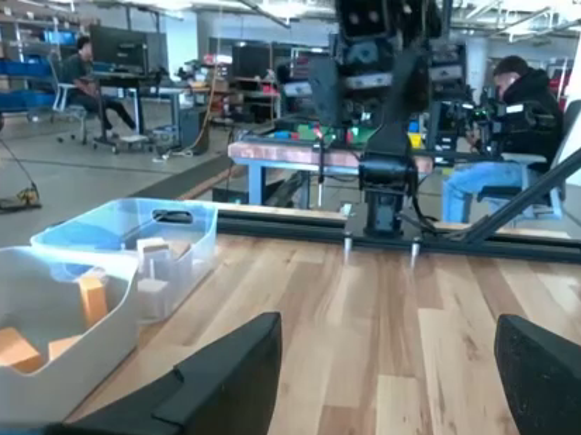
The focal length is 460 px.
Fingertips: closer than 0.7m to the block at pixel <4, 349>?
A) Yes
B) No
A)
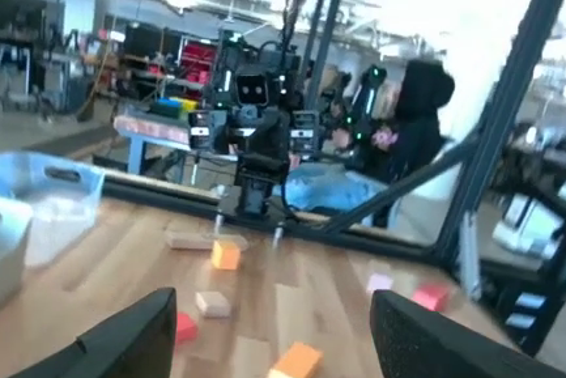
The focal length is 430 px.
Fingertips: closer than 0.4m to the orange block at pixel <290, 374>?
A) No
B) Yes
B)
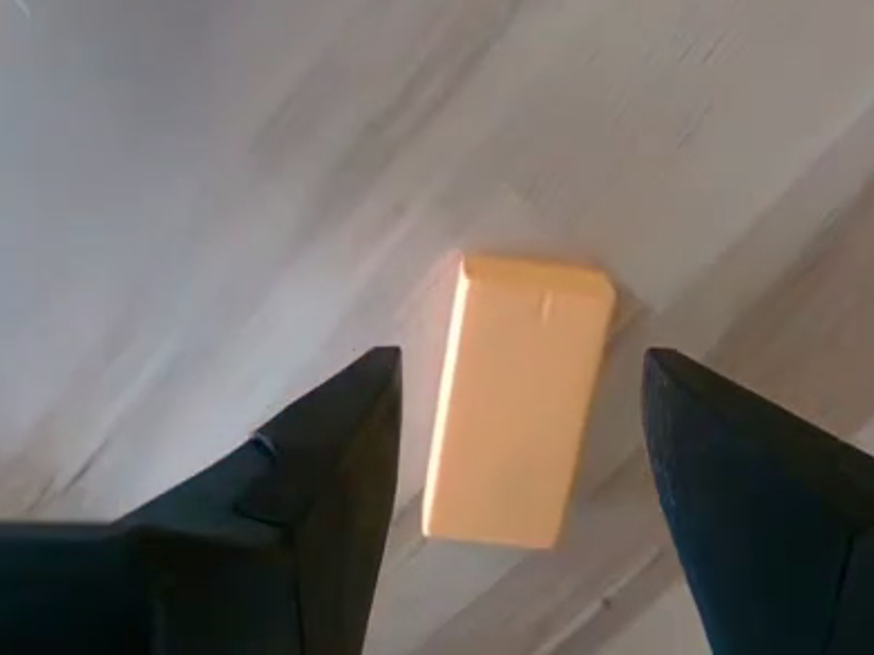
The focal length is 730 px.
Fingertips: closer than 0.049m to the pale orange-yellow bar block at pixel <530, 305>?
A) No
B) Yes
B)
